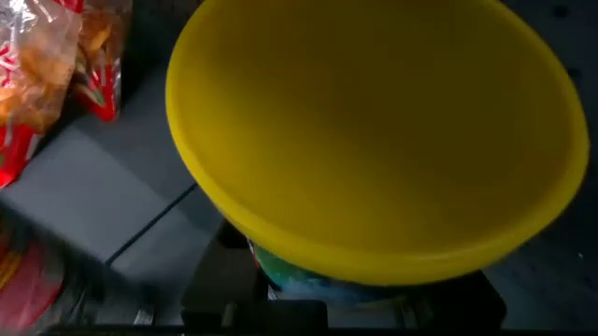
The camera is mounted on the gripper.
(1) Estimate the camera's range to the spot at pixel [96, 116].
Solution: 391 mm
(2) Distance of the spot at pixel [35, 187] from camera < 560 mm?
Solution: yes
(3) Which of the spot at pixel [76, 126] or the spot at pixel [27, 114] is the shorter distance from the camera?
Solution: the spot at pixel [27, 114]
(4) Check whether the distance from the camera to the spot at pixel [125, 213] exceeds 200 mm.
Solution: yes
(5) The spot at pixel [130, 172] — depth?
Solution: 360 mm
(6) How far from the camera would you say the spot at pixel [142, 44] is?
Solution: 398 mm
